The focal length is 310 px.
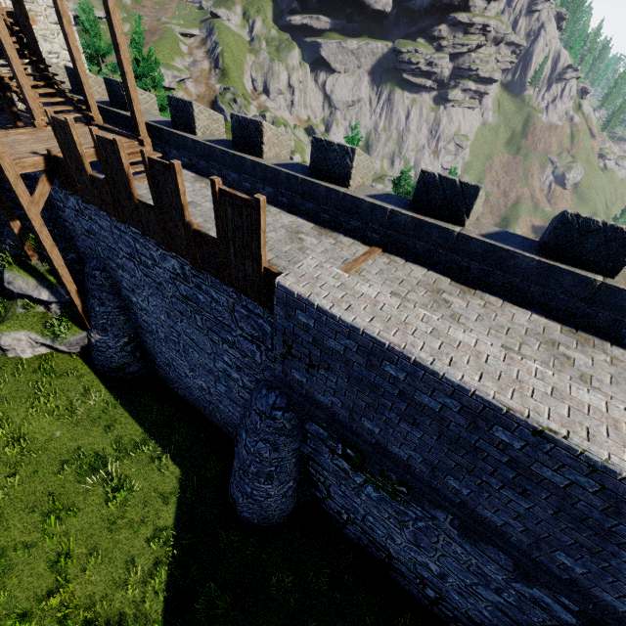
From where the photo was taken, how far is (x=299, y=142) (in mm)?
65312

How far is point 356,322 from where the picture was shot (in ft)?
14.3

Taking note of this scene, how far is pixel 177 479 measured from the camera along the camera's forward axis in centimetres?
1060

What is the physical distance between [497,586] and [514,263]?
656 cm

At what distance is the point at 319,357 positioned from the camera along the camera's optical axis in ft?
17.3

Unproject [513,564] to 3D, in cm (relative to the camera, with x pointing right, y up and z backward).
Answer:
(362, -456, -567)

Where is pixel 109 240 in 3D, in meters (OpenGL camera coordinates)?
(-6.24, 2.23, -9.58)

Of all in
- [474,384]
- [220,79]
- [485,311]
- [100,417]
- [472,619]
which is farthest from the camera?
[220,79]

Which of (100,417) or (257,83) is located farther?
(257,83)

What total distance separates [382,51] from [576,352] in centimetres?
8825

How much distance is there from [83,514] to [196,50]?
263ft

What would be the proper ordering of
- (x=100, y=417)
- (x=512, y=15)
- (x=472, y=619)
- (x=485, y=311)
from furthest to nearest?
(x=512, y=15), (x=100, y=417), (x=472, y=619), (x=485, y=311)

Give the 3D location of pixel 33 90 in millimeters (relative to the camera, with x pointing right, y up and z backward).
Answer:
(-9619, 7665, -10781)

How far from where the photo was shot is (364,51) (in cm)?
7000

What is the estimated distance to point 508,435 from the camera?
12.2 feet

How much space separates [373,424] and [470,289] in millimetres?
3970

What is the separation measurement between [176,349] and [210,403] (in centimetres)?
242

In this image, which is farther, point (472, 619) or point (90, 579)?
point (90, 579)

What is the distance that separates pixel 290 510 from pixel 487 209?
8658 cm

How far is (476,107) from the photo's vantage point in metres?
77.9

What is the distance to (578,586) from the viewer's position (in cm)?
425

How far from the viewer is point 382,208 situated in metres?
7.52
